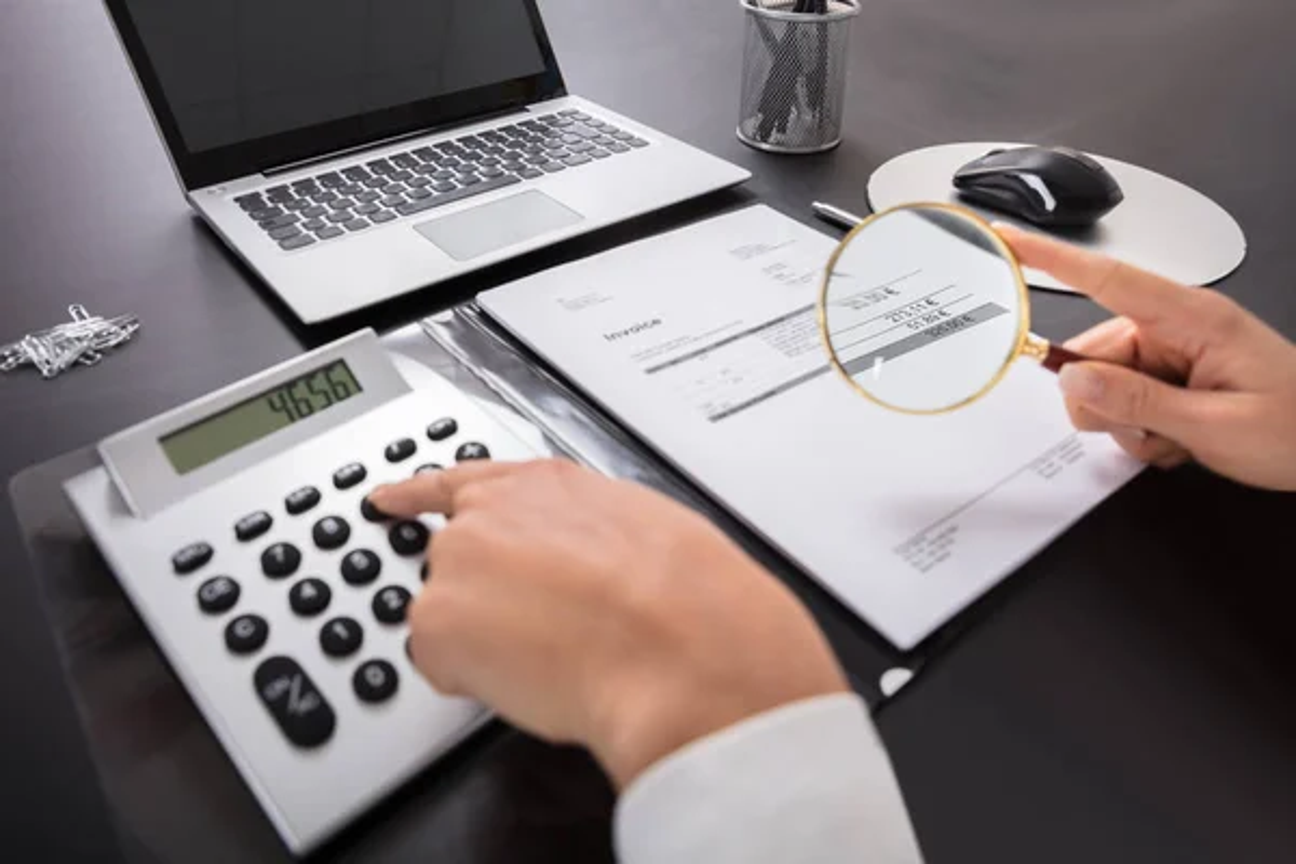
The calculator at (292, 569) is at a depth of 442 mm.
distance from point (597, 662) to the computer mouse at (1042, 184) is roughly 411 mm
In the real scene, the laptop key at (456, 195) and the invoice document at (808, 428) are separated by 250 mm, point to point.
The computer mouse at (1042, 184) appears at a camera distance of 657 mm.
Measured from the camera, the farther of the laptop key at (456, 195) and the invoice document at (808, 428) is the laptop key.
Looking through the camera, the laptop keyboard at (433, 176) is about 670 mm away.
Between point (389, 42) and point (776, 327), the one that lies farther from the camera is point (389, 42).
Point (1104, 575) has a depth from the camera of 478 mm.
